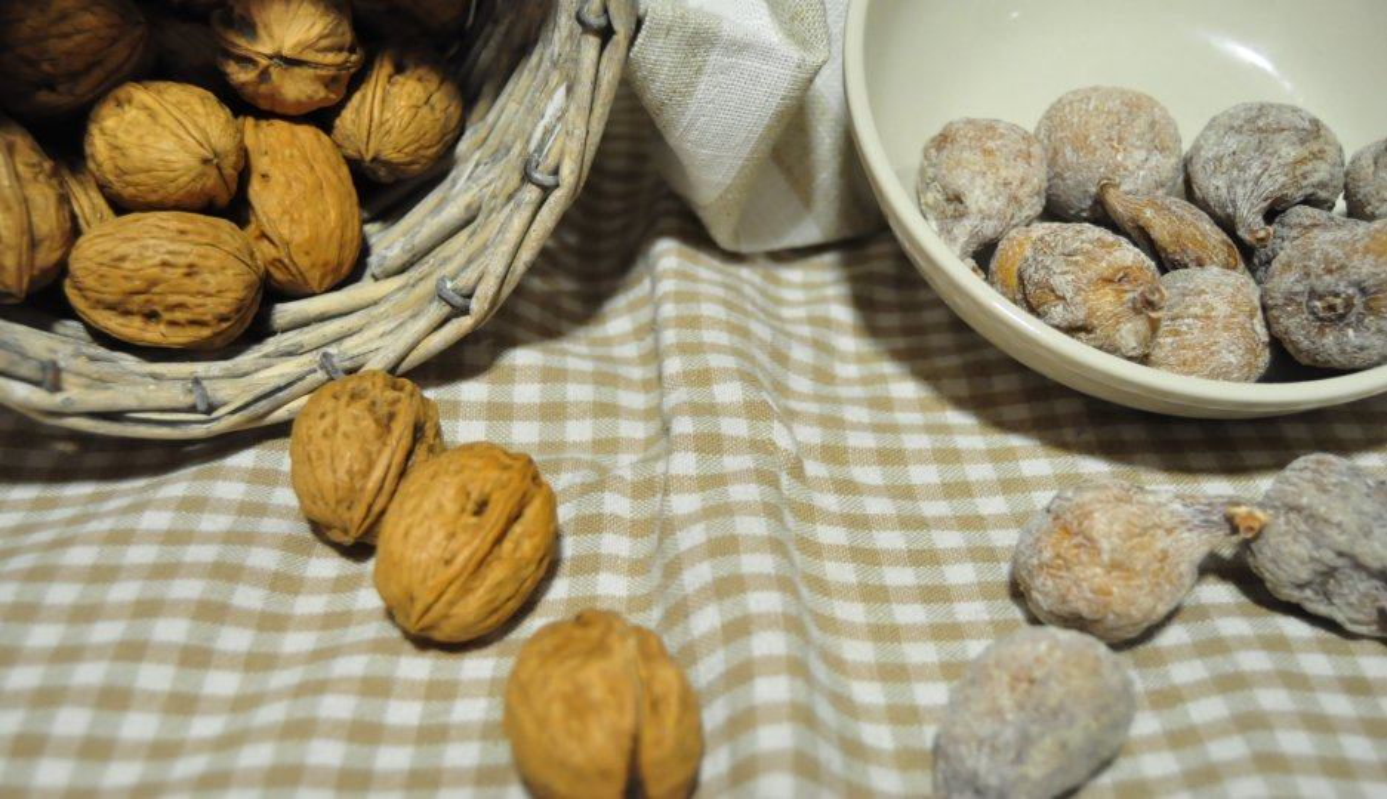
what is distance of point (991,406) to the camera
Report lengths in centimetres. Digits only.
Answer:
37.9
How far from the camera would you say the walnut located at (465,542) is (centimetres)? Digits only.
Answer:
30.9
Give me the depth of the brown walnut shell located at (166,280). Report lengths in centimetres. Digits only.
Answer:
32.7
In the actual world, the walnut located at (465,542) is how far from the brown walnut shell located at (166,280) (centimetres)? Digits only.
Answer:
8.6
